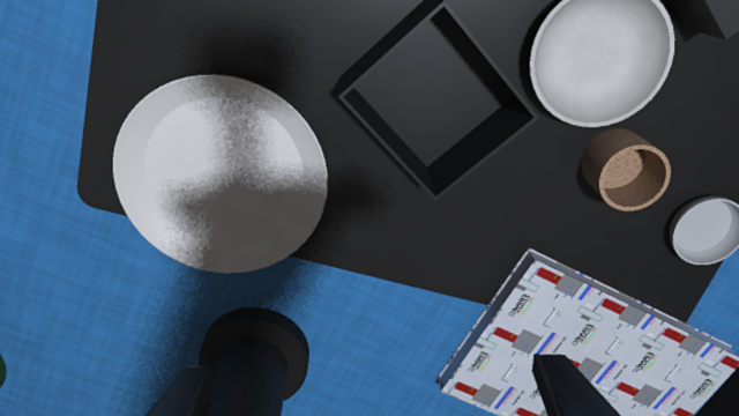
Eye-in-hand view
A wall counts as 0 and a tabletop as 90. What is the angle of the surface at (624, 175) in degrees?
90 deg.

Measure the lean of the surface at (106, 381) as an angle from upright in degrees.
90 deg.

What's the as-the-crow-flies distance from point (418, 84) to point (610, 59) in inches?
5.2 inches.

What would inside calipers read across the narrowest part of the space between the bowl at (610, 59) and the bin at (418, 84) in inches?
0.4 inches.

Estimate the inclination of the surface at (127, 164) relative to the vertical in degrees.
57 deg.

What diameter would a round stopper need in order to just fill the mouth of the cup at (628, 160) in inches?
1.7 inches.

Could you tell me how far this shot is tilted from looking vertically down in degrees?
24 deg.

